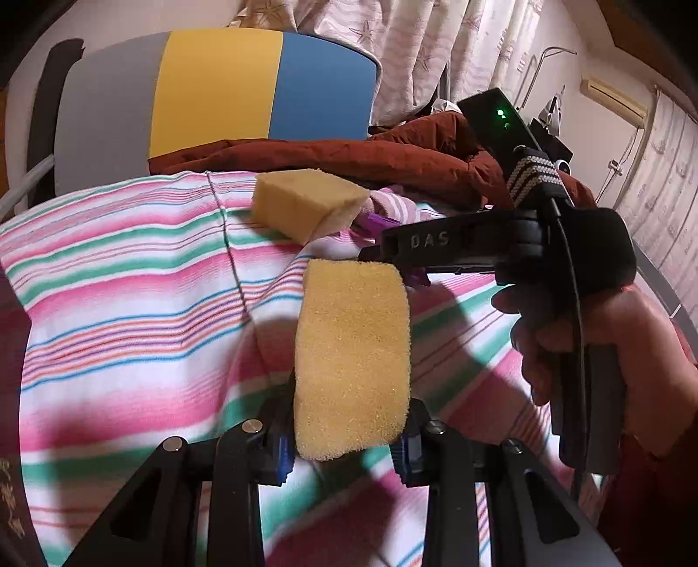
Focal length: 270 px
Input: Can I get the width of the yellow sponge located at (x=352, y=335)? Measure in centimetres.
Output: I'd estimate 3.5 centimetres.
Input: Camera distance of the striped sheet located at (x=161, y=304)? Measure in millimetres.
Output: 140 millimetres, roughly.
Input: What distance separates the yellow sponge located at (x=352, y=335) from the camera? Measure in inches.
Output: I'd say 3.2 inches.
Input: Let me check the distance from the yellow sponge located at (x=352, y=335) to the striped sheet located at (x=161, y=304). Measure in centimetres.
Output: Roughly 13.1 centimetres.
